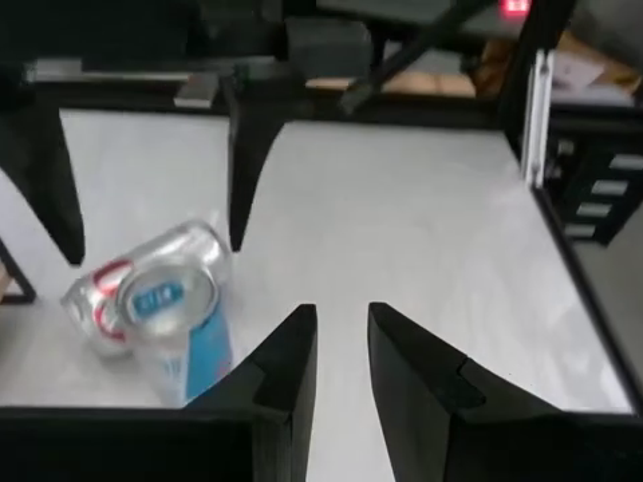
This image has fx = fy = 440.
the surface at (x=10, y=257) vs the surface at (x=582, y=19) farther = the surface at (x=582, y=19)
the surface at (x=552, y=352) vs the surface at (x=109, y=220) farther = the surface at (x=109, y=220)
the surface at (x=125, y=390) vs the surface at (x=322, y=252) farther = the surface at (x=322, y=252)
the surface at (x=192, y=234) camera depth = 344 mm
3D distance between the surface at (x=125, y=390) and the surface at (x=109, y=220) = 197 mm
the surface at (x=192, y=234) / the surface at (x=552, y=352) distance = 311 mm
Euclidean distance the surface at (x=10, y=257) to the surface at (x=582, y=19) = 1384 mm
